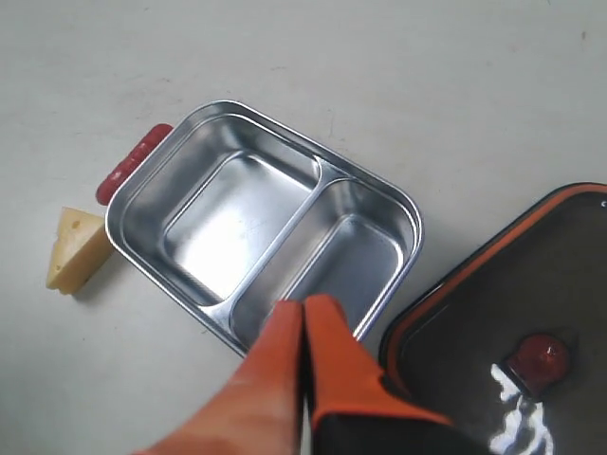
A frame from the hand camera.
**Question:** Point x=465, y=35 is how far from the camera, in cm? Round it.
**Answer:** about 45 cm

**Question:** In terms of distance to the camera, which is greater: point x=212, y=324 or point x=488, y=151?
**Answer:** point x=488, y=151

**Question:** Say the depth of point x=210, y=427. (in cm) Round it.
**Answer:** about 7 cm

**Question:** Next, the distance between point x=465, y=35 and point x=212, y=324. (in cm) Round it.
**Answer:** about 35 cm

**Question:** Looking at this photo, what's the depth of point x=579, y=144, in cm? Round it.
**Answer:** about 38 cm

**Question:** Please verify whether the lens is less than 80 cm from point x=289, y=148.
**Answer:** yes

